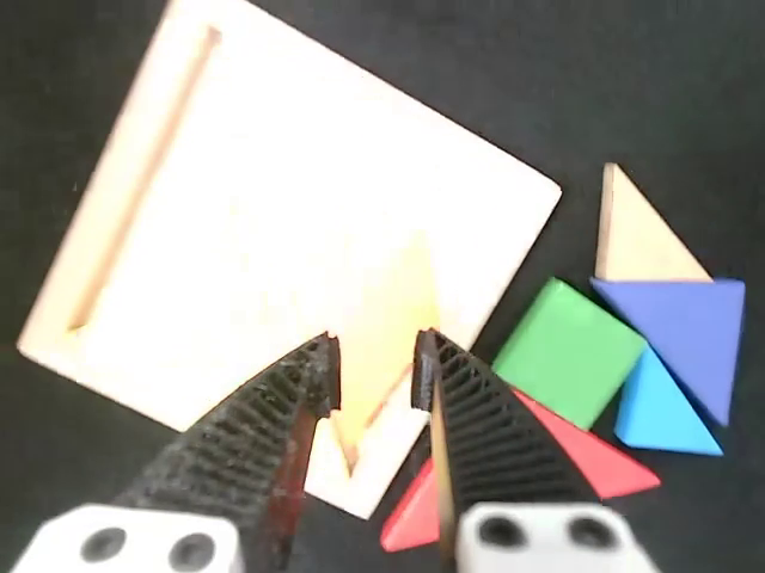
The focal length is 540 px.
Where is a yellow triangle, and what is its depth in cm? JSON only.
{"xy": [395, 300], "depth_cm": 17.1}
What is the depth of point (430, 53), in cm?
16.5
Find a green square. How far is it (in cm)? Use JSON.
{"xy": [568, 349], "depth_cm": 17.5}
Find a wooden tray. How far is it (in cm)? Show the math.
Position in the image: (300, 179)
Endpoints: (99, 161), (469, 345)
Size in the image = √((469 − 99)² + (345 − 161)²) = 413 px
Physical size ≈ 12.5 cm
Depth = focal length × physical size / size in the image = 540 × 12.5 / 413 = 16.3 cm
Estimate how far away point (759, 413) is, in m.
0.19
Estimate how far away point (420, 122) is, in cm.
16.3
